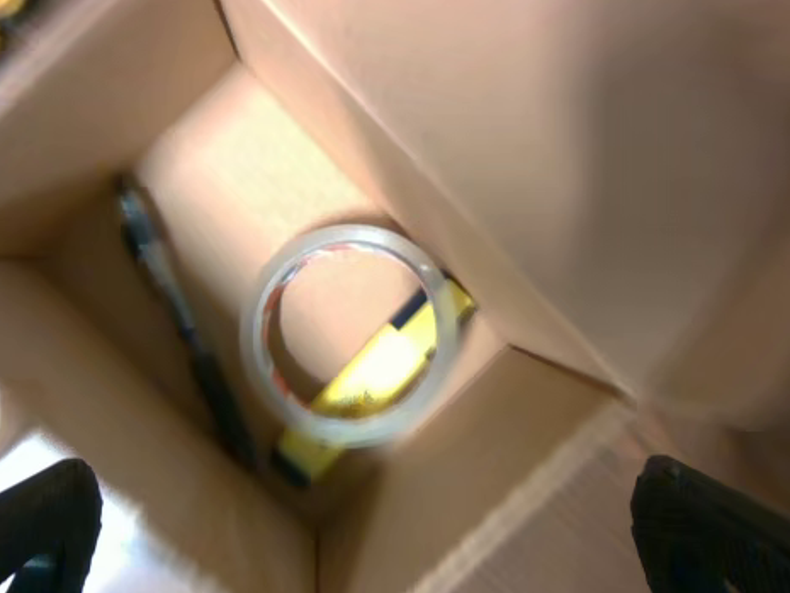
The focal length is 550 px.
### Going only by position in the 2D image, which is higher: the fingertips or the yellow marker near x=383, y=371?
The yellow marker near x=383, y=371.

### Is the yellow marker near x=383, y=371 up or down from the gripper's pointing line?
Down.

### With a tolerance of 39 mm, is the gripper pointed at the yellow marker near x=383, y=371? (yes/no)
No.

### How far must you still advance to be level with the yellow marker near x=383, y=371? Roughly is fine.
Roughly 137 mm.

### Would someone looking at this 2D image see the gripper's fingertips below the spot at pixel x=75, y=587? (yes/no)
No.

